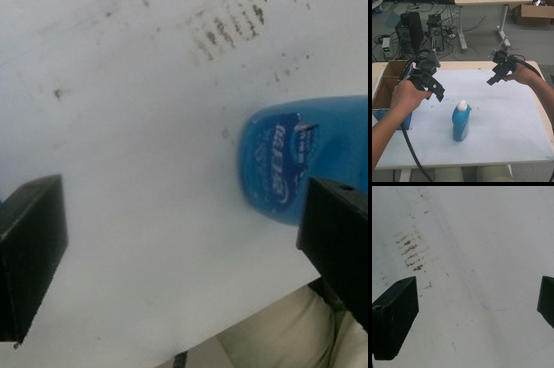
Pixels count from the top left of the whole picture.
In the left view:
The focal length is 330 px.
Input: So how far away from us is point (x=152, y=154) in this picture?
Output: 28.3 centimetres
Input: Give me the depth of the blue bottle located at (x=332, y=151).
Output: 16.9 centimetres
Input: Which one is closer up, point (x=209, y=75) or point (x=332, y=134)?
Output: point (x=332, y=134)
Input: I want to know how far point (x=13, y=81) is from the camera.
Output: 25.4 centimetres
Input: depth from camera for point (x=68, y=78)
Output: 26.2 centimetres
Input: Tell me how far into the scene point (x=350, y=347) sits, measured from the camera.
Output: 45.3 centimetres
